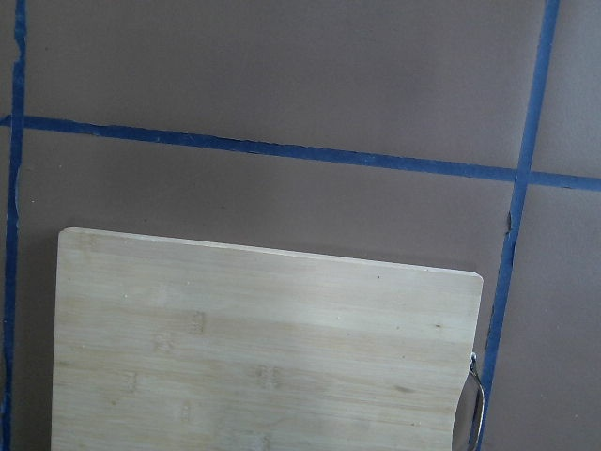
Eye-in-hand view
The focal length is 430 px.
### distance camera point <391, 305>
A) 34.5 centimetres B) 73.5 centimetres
A

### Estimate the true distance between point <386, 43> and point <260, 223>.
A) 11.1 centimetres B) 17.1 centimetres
B

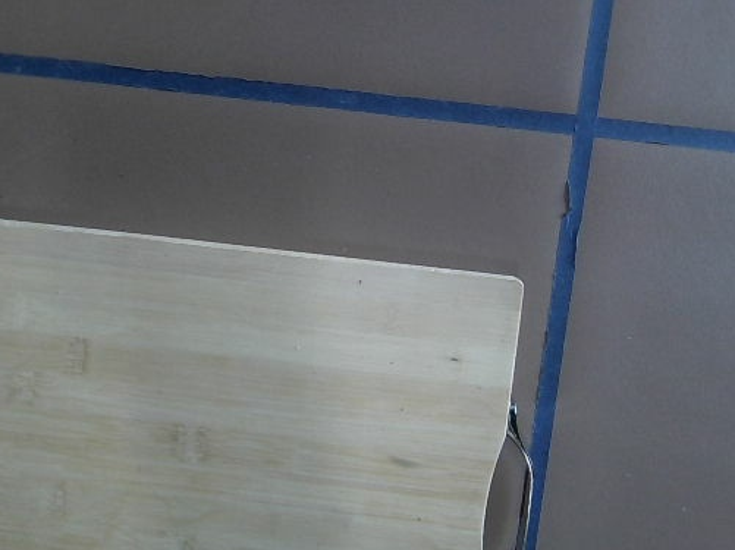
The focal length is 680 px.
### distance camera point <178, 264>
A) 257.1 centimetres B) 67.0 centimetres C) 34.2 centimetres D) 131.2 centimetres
C

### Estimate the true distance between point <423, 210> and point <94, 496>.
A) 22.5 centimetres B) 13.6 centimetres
A

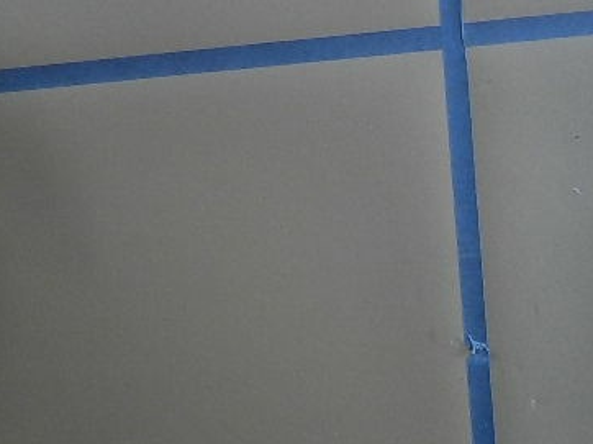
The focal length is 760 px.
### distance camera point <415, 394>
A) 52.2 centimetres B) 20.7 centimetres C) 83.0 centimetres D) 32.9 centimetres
D

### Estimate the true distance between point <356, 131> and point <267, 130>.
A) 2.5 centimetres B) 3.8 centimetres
B

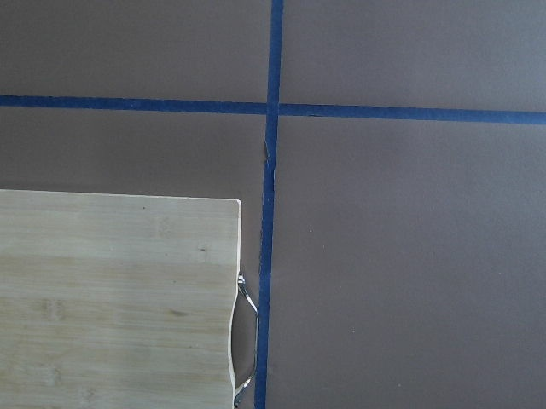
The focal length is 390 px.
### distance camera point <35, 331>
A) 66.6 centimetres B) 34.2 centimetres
B

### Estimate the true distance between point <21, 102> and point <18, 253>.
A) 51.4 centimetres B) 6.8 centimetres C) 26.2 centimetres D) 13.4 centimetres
D

